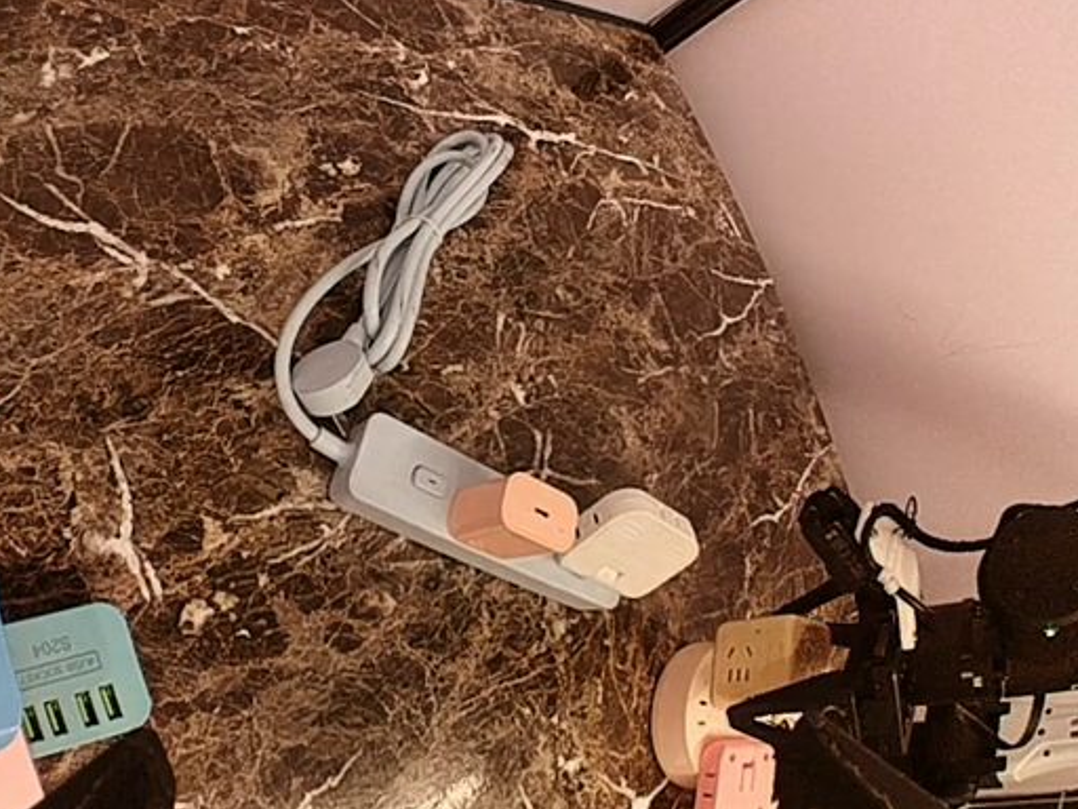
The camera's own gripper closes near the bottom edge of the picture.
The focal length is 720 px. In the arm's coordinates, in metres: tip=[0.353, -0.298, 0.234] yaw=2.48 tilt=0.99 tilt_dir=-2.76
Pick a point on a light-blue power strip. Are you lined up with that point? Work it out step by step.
Light-blue power strip: pixel (74, 660)
Going straight down, the gripper lands at: (152, 695)
Error right in the image ~ -0.036 m
Error up in the image ~ 0.011 m
Image right, in the arm's axes = (cos(yaw), sin(yaw)) = (cos(2.48), sin(2.48)) = (-0.789, 0.614)
Image up, in the arm's axes = (-sin(yaw), cos(yaw)) = (-0.614, -0.789)
Move = error right * image right + error up * image up = -0.036 * (-0.789, 0.614) + 0.011 * (-0.614, -0.789) = (0.022, -0.031) m
Target = tip + move = (0.353, -0.298) + (0.022, -0.031) = (0.375, -0.329) m
Length of the move = sqrt(0.022**2 + (-0.031)**2) = 0.038 m
Lined up (within 0.02 m)? 0.038 >= 0.02, so no
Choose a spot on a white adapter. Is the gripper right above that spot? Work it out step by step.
White adapter: pixel (636, 544)
Going straight down, the gripper lands at: (152, 695)
Error right in the image ~ 0.216 m
Error up in the image ~ 0.074 m
Image right, in the arm's axes = (cos(yaw), sin(yaw)) = (cos(2.48), sin(2.48)) = (-0.789, 0.614)
Image up, in the arm's axes = (-sin(yaw), cos(yaw)) = (-0.614, -0.789)
Move = error right * image right + error up * image up = 0.216 * (-0.789, 0.614) + 0.074 * (-0.614, -0.789) = (-0.216, 0.074) m
Target = tip + move = (0.353, -0.298) + (-0.216, 0.074) = (0.137, -0.224) m
Length of the move = sqrt((-0.216)**2 + 0.074**2) = 0.228 m
Lined up (within 0.02 m)? 0.228 >= 0.02, so no
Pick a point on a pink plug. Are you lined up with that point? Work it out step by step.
Pink plug: pixel (735, 786)
Going straight down, the gripper lands at: (152, 695)
Error right in the image ~ 0.328 m
Error up in the image ~ -0.071 m
Image right, in the arm's axes = (cos(yaw), sin(yaw)) = (cos(2.48), sin(2.48)) = (-0.789, 0.614)
Image up, in the arm's axes = (-sin(yaw), cos(yaw)) = (-0.614, -0.789)
Move = error right * image right + error up * image up = 0.328 * (-0.789, 0.614) + (-0.071) * (-0.614, -0.789) = (-0.215, 0.257) m
Target = tip + move = (0.353, -0.298) + (-0.215, 0.257) = (0.138, -0.041) m
Length of the move = sqrt((-0.215)**2 + 0.257**2) = 0.335 m
Lined up (within 0.02 m)? 0.335 >= 0.02, so no
